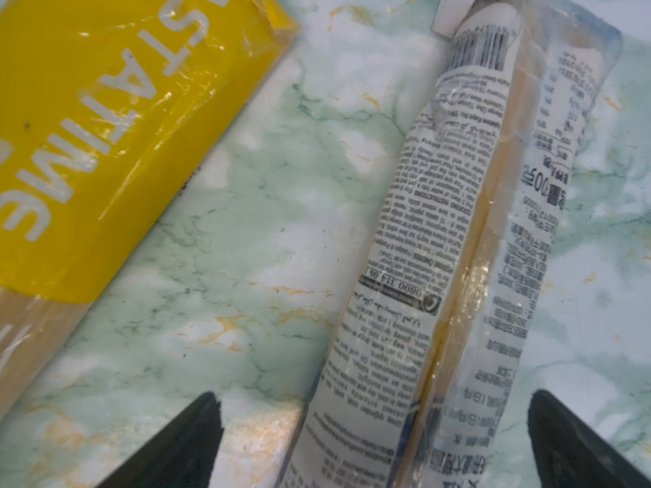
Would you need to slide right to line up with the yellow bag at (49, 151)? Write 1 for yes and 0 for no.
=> 0
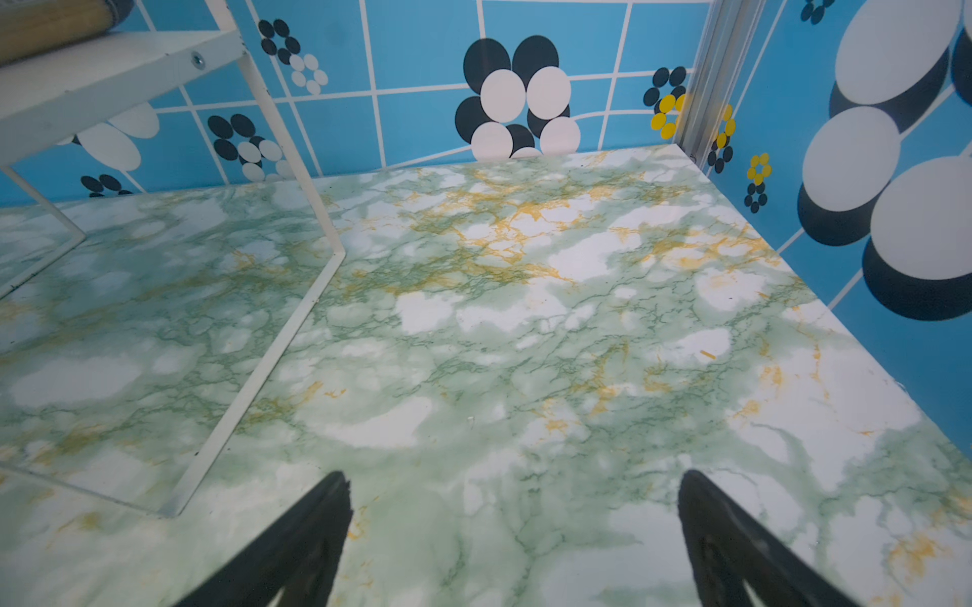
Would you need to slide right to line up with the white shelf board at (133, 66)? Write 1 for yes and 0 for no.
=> 0
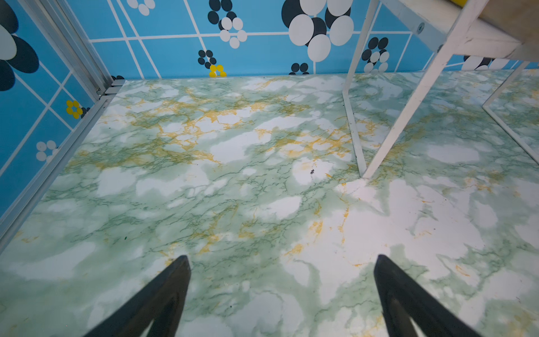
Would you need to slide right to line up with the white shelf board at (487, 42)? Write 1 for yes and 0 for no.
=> 1
